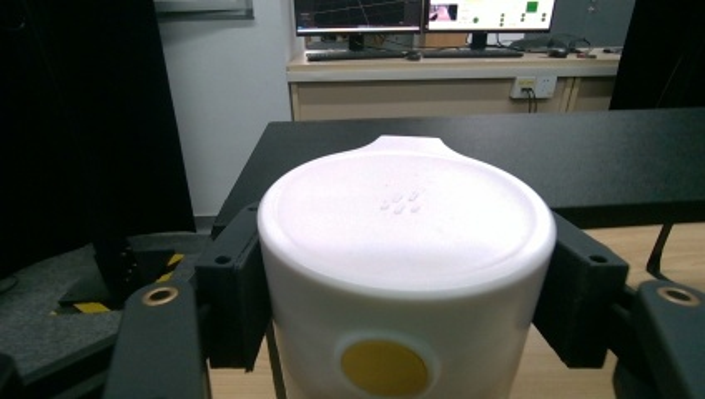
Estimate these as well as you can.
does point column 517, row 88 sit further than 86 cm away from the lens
yes
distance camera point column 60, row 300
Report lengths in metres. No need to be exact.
around 1.24 m
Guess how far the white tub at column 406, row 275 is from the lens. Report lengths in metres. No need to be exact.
around 0.06 m
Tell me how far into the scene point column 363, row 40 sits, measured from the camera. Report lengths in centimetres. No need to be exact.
around 167 cm
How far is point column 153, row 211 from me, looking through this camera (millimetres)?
around 1376 mm
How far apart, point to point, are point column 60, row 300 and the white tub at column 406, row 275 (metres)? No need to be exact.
around 1.60 m
